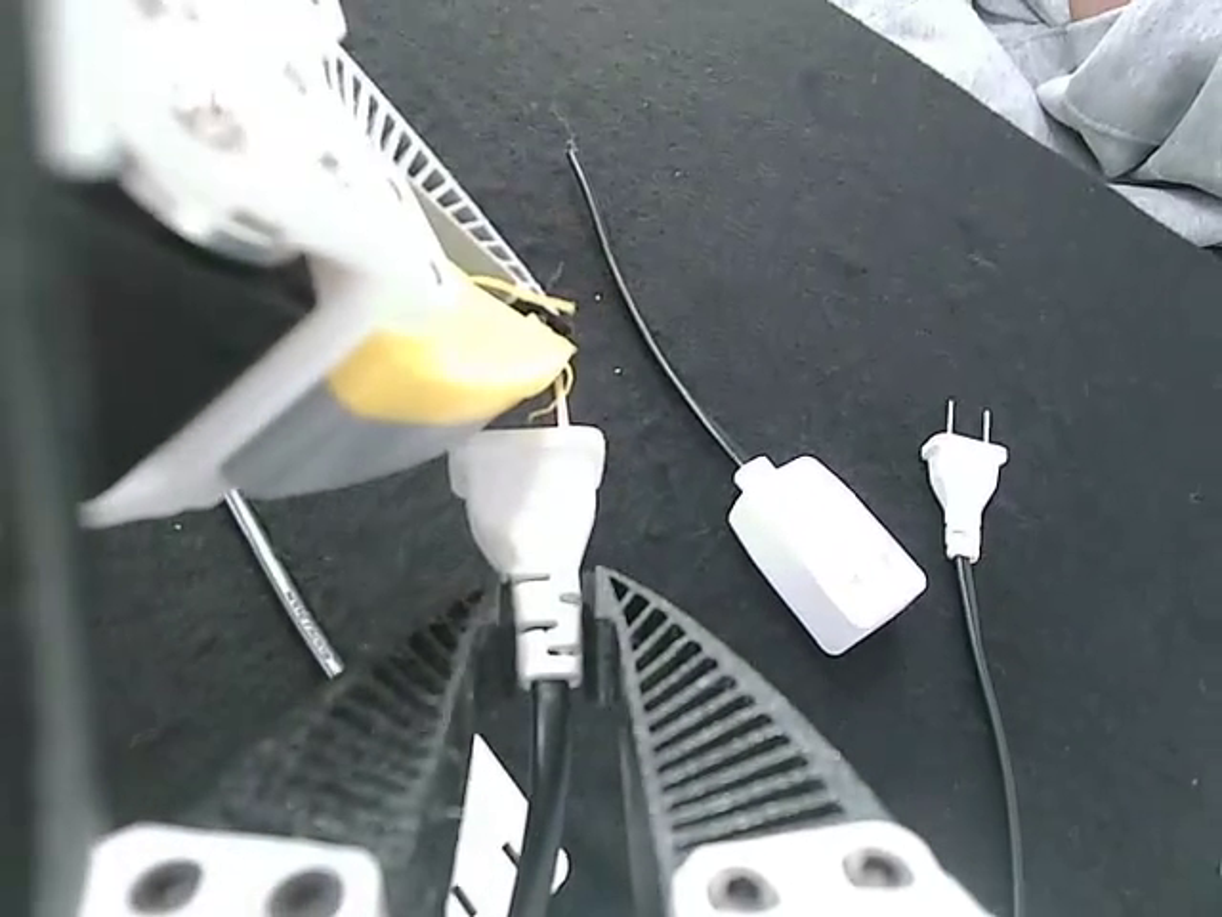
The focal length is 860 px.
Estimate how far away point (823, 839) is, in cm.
7.6
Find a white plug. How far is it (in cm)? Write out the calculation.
Pixel: (829, 558)
Edge pixels: (748, 463), (883, 622)
Size in the image = √((883 - 748)² + (622 - 463)²) = 209 px
True size ≈ 5.4 cm
Distance from the camera = focal length × true size / size in the image = 860 × 5.4 / 209 = 22.2 cm
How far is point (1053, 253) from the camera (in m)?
0.35
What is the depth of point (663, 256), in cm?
29.1
